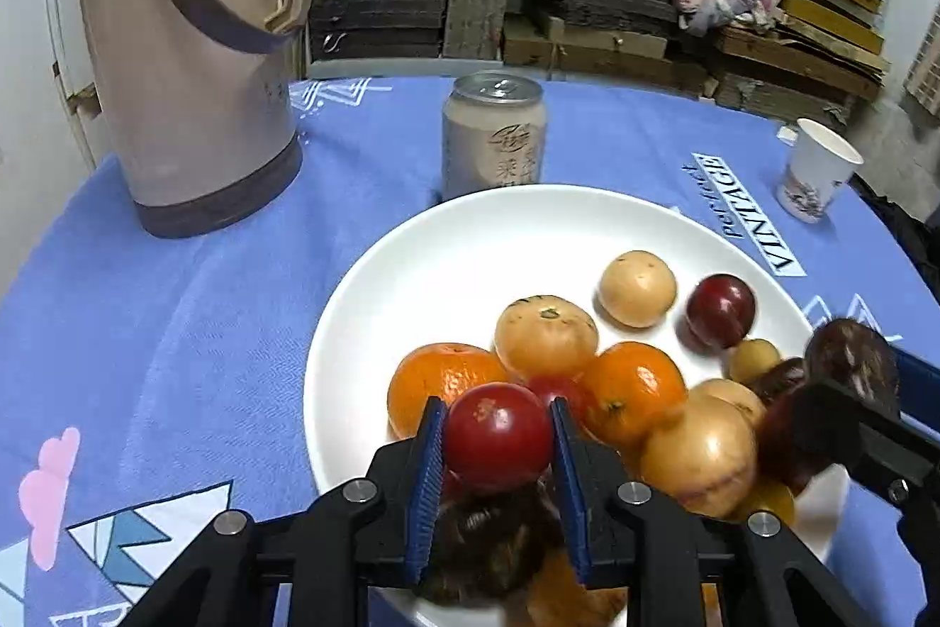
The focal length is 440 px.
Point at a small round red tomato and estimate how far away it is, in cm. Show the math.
Position in the image: (498, 429)
Edges: (442, 437), (551, 437)
Size in the image = 551 − 442 = 109 px
True size ≈ 2.7 cm
Distance from the camera = focal length × true size ÷ size in the image = 440 × 2.7 ÷ 109 = 10.9 cm
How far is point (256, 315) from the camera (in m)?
0.219
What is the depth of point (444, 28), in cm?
105.8
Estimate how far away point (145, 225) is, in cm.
25.8
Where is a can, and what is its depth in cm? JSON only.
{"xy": [494, 118], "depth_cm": 22.7}
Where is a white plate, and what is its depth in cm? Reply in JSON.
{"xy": [446, 272], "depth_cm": 23.1}
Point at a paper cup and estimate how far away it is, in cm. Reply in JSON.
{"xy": [821, 163], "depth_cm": 29.8}
